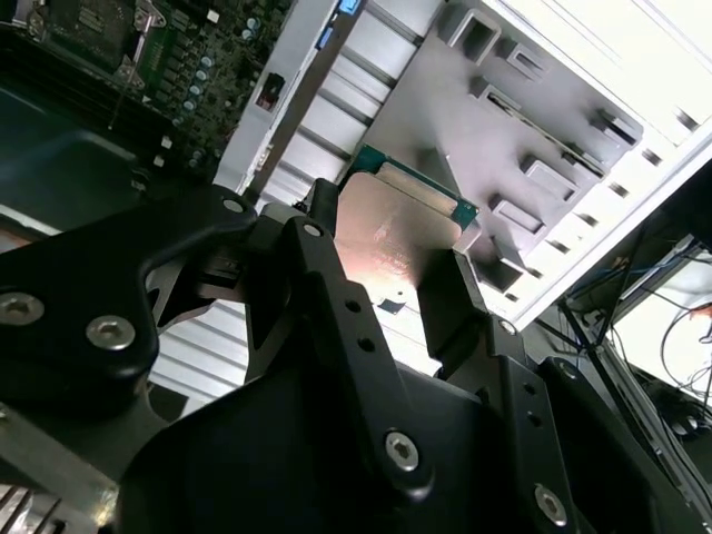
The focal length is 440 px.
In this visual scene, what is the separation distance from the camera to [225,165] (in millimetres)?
255

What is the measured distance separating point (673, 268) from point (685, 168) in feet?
3.576

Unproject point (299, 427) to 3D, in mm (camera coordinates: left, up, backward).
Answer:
(8, -25, -67)

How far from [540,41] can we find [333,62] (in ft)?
0.565

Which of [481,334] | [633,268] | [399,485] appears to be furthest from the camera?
[633,268]

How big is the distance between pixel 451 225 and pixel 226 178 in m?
0.172

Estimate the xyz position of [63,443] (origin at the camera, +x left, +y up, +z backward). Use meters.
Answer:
(0.038, -0.023, -0.056)

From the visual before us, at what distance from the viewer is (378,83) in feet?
1.275

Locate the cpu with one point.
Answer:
(395,237)

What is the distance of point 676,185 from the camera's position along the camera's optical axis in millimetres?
433

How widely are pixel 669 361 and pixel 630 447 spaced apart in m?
1.791

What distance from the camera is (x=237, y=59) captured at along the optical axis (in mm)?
361

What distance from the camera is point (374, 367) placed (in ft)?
0.245

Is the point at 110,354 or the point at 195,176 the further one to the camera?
the point at 195,176

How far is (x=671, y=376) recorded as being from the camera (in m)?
1.561

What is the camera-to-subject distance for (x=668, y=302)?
1376 mm

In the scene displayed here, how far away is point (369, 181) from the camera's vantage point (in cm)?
13.5

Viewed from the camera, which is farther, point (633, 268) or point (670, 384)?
point (670, 384)
